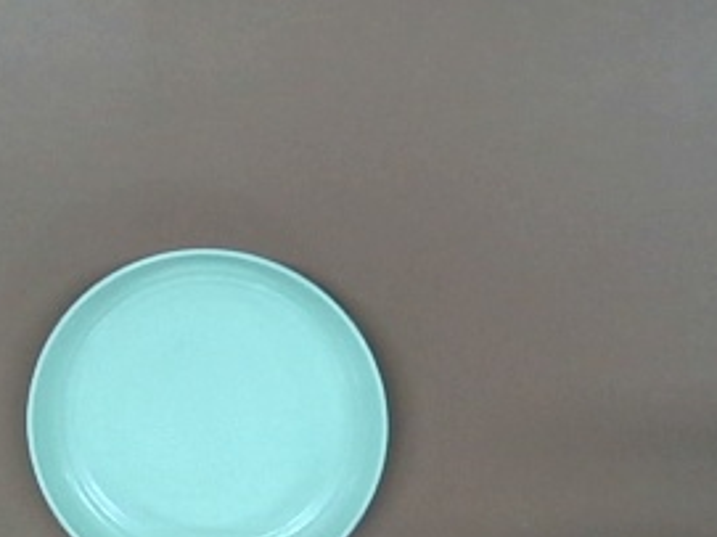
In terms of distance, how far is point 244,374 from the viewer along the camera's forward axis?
1.872ft

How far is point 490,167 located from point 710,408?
0.615 ft

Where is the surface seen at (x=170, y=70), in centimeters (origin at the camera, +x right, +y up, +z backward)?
(-10.2, 10.6, -55.9)

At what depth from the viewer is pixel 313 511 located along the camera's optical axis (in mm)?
577

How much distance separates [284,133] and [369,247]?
78 millimetres

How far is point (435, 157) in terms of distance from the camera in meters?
0.57

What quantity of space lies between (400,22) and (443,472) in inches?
9.90

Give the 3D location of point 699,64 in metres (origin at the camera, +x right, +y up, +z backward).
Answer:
(0.182, 0.108, -0.573)

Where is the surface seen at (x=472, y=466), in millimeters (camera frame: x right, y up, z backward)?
(65, -115, -590)

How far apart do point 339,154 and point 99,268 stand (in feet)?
0.49

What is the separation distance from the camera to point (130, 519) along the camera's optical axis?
57.5 cm

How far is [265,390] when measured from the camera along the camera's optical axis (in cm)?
57.2

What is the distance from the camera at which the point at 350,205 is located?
0.57 metres

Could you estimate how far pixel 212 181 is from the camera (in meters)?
0.57

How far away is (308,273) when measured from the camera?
0.57 metres

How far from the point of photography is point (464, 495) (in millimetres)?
592

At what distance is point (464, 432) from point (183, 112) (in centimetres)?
23.9

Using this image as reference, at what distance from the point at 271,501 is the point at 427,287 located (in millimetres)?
151
